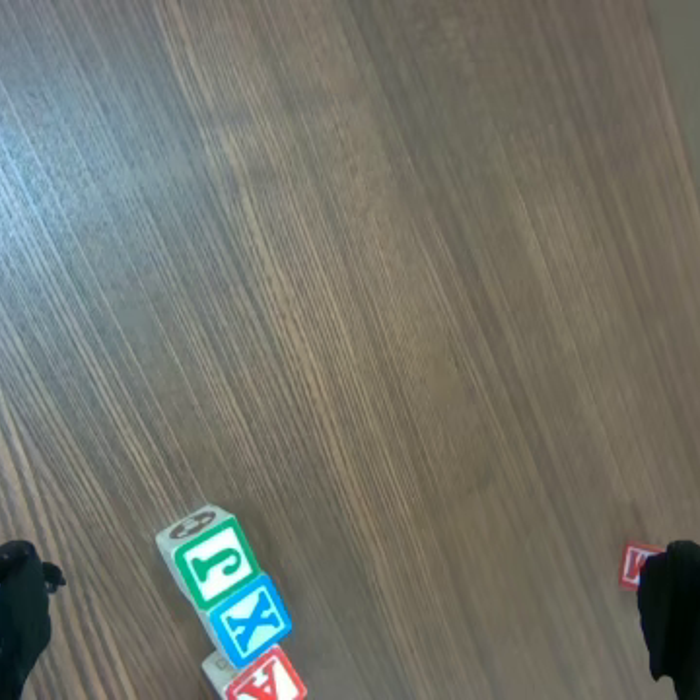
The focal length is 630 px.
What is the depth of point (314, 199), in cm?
32.5
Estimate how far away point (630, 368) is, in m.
0.444
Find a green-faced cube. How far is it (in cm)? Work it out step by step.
Pixel: (205, 547)
Edge pixels: (186, 516), (231, 594)
Size in pixels = √((231 - 186)² + (594 - 516)²) = 90 px
Real size ≈ 3.8 cm
Distance = focal length · real size / size in pixels = 630 · 3.8 / 90 = 26.6 cm
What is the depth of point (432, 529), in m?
0.352
